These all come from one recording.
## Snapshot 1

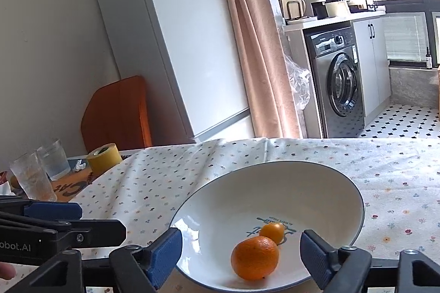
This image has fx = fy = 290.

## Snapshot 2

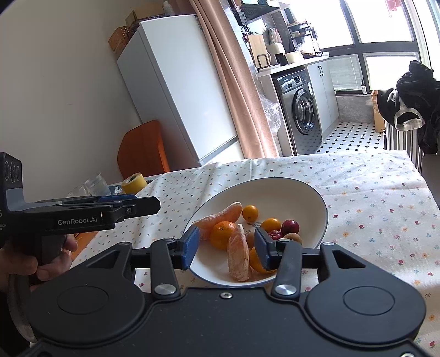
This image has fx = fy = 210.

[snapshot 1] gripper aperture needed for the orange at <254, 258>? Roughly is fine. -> around 0.04 m
